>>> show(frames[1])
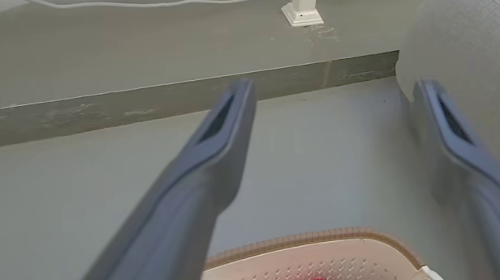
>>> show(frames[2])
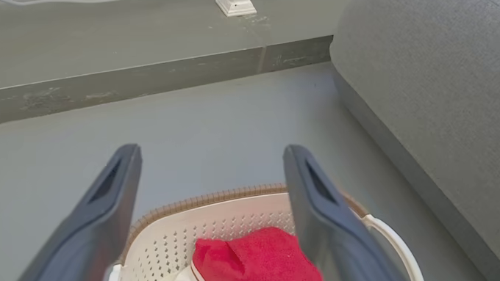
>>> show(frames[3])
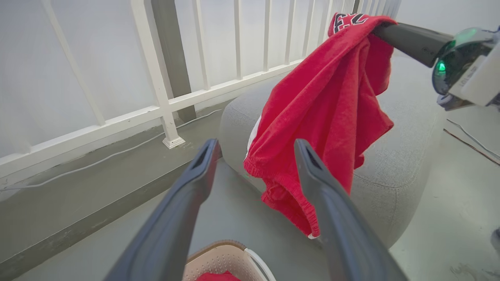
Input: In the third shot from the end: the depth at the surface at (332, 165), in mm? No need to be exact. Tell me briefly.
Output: Roughly 660 millimetres from the viewpoint.
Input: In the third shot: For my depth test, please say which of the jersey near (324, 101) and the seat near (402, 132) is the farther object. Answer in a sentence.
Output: The seat is further away.
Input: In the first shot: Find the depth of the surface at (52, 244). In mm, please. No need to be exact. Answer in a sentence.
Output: It's roughly 571 millimetres from the lens.
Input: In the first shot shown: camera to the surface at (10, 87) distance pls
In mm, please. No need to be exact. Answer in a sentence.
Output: It's 645 millimetres away.
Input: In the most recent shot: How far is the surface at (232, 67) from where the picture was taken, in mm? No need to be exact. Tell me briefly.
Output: Maybe 1195 millimetres.
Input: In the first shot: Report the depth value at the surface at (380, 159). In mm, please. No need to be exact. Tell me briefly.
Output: Roughly 673 millimetres from the viewpoint.
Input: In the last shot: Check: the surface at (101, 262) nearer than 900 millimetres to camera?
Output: Yes.
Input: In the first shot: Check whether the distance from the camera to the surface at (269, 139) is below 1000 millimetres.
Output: Yes.
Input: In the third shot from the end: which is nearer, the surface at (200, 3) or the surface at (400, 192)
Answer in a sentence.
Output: The surface at (400, 192) is closer.
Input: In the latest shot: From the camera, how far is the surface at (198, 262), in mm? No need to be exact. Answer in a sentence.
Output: The surface at (198, 262) sits about 412 millimetres away.
